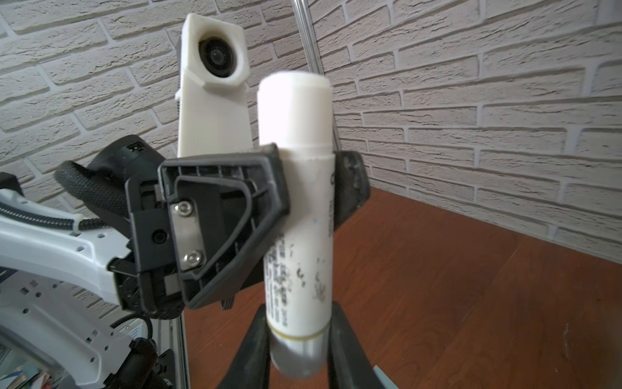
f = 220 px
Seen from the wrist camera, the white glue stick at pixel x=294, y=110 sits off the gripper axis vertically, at 79 millimeters up.
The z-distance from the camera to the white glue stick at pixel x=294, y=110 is 58 millimeters.
